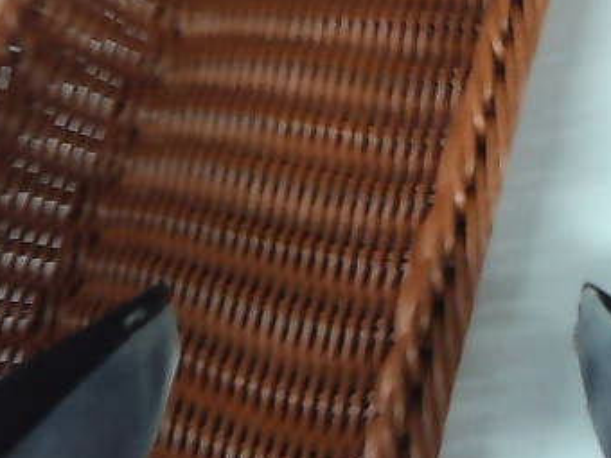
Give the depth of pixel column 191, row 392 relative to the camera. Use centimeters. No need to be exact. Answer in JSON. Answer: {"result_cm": 28}
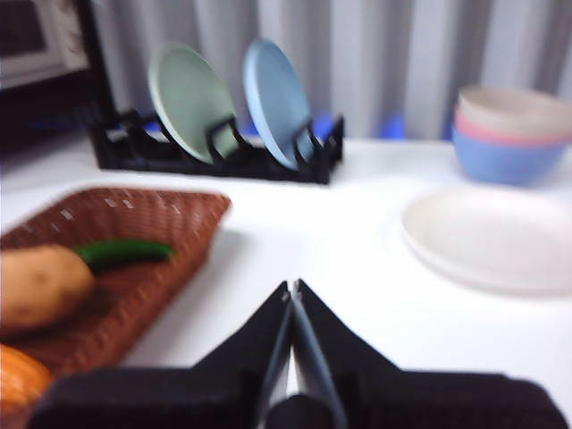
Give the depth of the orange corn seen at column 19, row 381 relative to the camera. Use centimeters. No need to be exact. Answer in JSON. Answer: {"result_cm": 24}
